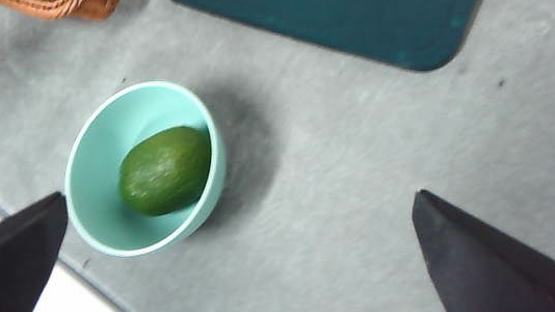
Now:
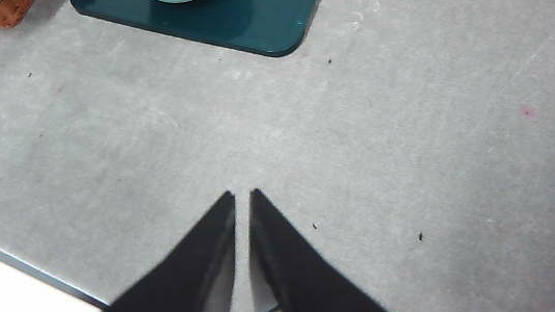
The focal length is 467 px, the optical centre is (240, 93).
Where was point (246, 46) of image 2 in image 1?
[377, 54]
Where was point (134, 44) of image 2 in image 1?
[235, 45]
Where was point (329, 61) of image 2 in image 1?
[501, 84]
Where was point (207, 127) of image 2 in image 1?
[324, 167]
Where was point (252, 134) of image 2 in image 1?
[383, 185]
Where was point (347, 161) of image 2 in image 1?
hidden
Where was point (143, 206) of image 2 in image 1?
[247, 264]
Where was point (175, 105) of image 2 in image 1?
[283, 133]
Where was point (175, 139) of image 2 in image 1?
[283, 180]
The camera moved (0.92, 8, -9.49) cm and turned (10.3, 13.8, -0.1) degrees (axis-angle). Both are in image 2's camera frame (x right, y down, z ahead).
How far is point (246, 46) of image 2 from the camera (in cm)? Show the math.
Same point in image 1: (377, 54)
Lens distortion: small
With the camera's turn undone = (377, 54) rotated by (-10.3, -13.8, 0.1) degrees = (261, 139)
Shift in y = 139 - 46 = 93 px
Pixels from centre = 139 - 93 = 46 px
Depth = (focal length · move down - pixels from centre · move ahead) / shift = (467 · 8 - 46 · (-9.49)) / 93 = (3736 - (-436.54)) / 93 = 4172.54 / 93 = 44.9 cm
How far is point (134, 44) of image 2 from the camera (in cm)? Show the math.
Same point in image 1: (235, 45)
Lens distortion: small
With the camera's turn undone = (235, 45) rotated by (-10.3, -13.8, 0.1) degrees = (120, 129)
Shift in y = 129 - 44 = 85 px
Pixels from centre = 129 - 93 = 36 px
Depth = (focal length · move down - pixels from centre · move ahead) / shift = (467 · 8 - 36 · (-9.49)) / 85 = (3736 - (-341.64)) / 85 = 4077.64 / 85 = 48.0 cm
